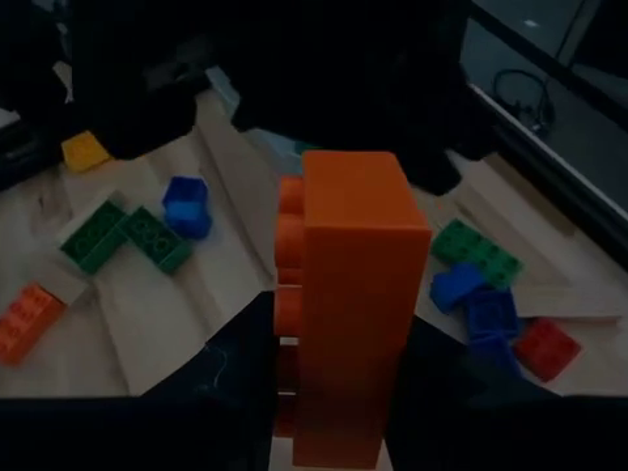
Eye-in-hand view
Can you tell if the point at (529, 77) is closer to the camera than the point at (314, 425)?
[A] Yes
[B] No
B
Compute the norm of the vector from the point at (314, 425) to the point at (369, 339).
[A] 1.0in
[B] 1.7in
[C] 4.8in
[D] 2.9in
A
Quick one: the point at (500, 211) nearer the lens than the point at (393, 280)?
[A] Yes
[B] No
B
